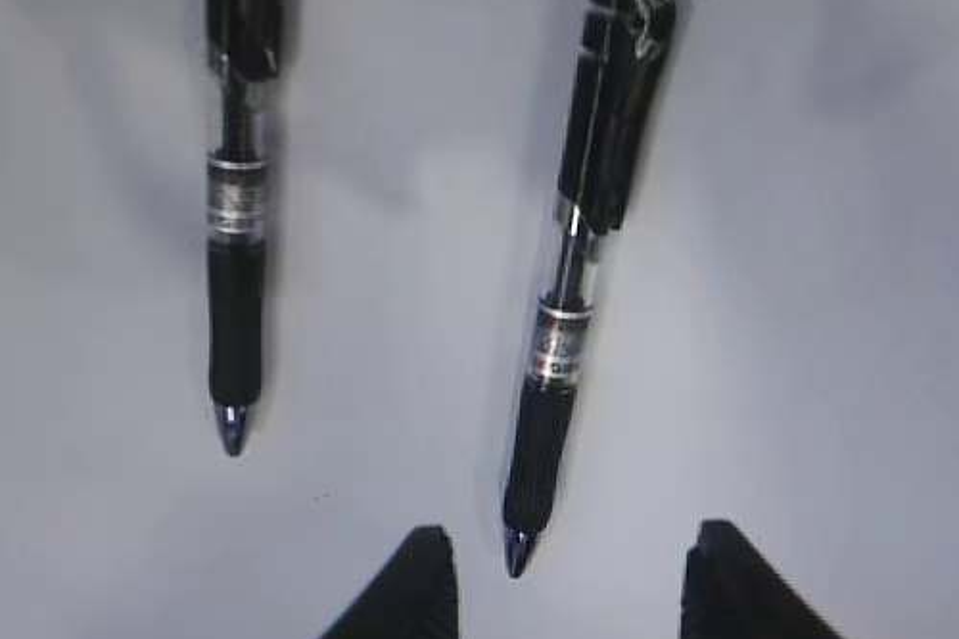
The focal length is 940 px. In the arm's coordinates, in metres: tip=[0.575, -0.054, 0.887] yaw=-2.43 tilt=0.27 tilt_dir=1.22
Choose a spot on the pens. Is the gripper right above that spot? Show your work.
Pens: at (568, 296)
Going straight down, the gripper lands at: (654, 262)
Gap right in the image ≈ -0.016 m
Gap up in the image ≈ -0.005 m
Image right, in the arm's axes = (cos(yaw), sin(yaw)) = (cos(-2.43), sin(-2.43)) = (-0.757, -0.653)
Image up, in the arm's axes = (-sin(yaw), cos(yaw)) = (0.653, -0.757)
Move = gap right × image right + gap up × image up = -0.016 × (-0.757, -0.653) + (-0.005) × (0.653, -0.757) = (0.009, 0.014) m
New position = tip + move = (0.575, -0.054) + (0.009, 0.014) = (0.584, -0.040) m
Length of the move = √(0.009² + 0.014²) = 0.017 m
Lined up (within 0.02 m)? 0.017 < 0.02, so yes
